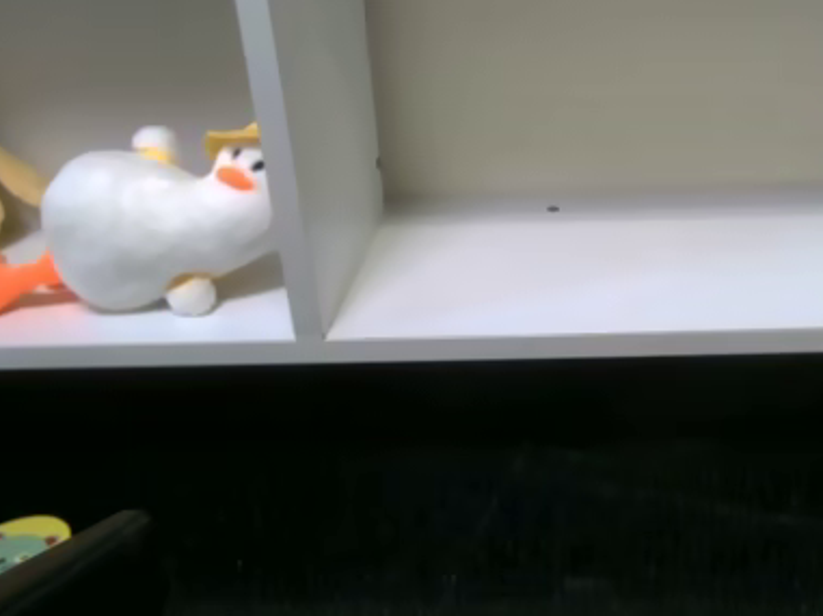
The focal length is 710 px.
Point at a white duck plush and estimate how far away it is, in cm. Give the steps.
Pixel: (150, 228)
Endpoints: (104, 151), (110, 309)
Apparent size = sqrt((110 - 104)**2 + (309 - 151)**2) = 158 px
Real size ~ 7.6 cm
Depth = focal length * real size / apparent size = 710 * 7.6 / 158 = 34.2 cm
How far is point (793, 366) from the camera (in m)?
0.444
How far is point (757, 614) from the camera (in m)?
0.291
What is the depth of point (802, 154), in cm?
48.0
